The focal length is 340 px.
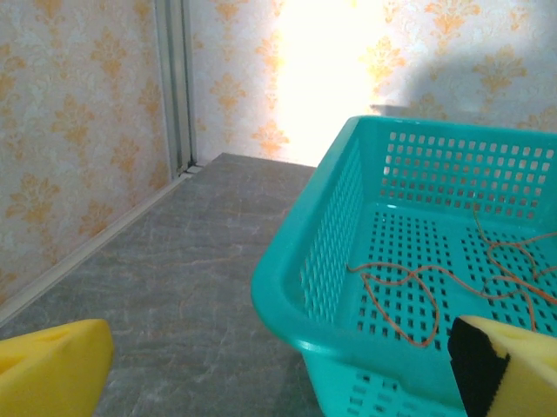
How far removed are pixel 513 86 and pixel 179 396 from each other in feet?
1.604

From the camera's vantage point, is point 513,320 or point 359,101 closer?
point 513,320

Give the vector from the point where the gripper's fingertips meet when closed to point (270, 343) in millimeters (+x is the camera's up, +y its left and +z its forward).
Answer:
(-59, 4, 144)

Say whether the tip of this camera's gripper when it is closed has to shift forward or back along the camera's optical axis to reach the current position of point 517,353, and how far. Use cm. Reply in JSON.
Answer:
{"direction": "back", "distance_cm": 2.4}

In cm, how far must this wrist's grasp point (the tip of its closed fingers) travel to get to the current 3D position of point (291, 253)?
6.7

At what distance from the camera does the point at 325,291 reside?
0.711 ft

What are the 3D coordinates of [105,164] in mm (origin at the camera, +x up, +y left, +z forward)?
(55, 208, 420)

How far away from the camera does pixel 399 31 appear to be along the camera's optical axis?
425 mm

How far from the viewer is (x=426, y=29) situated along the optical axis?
1.365 ft

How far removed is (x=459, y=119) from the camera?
0.449 m

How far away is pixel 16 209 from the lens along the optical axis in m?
0.317

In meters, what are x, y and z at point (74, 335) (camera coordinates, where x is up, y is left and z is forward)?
(-0.030, 0.047, 0.080)

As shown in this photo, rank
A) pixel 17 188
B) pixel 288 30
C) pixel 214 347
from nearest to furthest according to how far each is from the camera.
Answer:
pixel 214 347 → pixel 17 188 → pixel 288 30

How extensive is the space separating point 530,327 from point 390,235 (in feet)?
0.466

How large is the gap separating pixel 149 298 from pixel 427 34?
0.433 metres

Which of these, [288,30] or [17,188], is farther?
[288,30]

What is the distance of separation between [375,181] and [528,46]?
0.775ft

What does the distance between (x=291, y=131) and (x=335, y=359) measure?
1.444 feet

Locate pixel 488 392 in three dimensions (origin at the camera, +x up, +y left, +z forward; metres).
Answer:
(-0.042, -0.049, 0.078)

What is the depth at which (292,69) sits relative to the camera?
479 millimetres

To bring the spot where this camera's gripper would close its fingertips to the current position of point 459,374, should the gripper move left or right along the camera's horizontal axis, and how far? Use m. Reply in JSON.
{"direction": "right", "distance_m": 0.048}

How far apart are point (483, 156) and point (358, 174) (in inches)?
5.54

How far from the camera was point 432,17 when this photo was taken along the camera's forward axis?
1.342 feet

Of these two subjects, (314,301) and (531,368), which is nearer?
(531,368)

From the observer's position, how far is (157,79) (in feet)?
1.601

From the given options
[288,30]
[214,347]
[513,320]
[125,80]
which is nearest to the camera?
[214,347]

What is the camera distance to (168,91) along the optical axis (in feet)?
1.647
